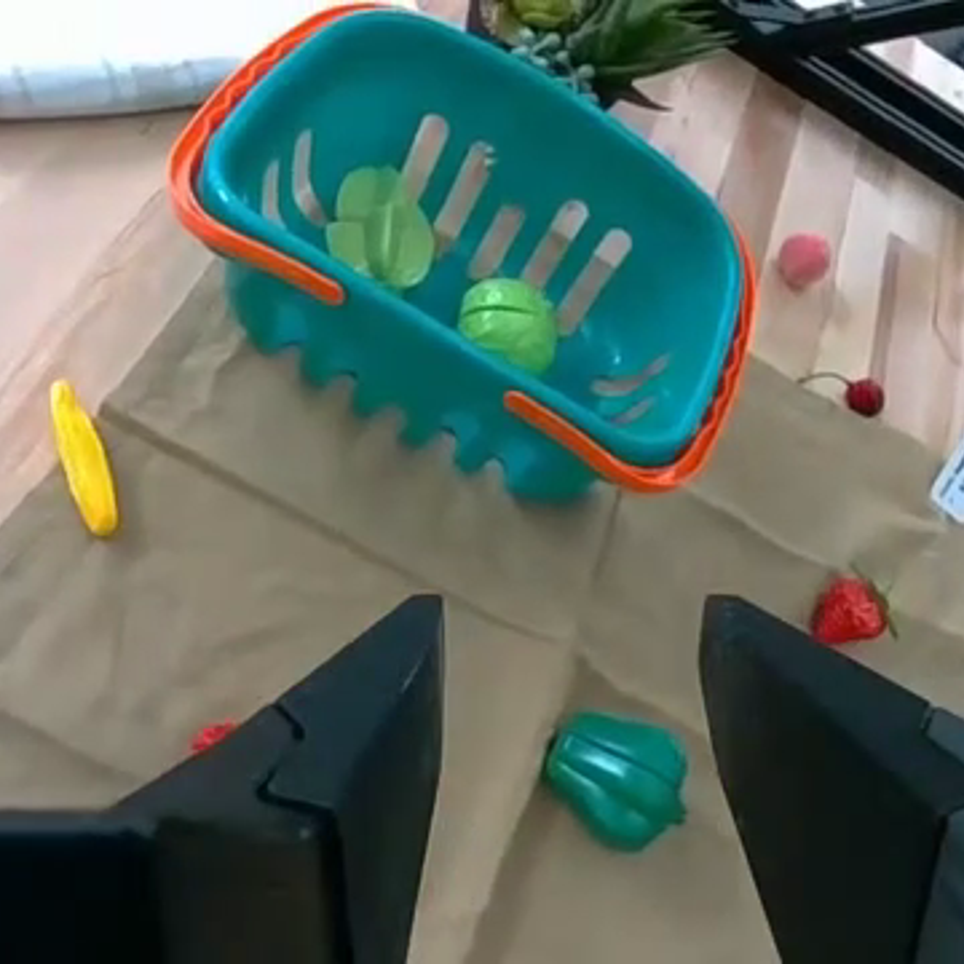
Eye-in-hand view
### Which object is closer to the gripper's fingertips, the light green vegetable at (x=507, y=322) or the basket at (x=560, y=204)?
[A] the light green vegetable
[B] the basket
[A] the light green vegetable

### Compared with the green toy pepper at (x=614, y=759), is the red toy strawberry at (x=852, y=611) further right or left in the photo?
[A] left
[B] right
[B] right

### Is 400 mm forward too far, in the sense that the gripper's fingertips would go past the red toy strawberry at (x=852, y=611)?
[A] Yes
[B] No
[A] Yes

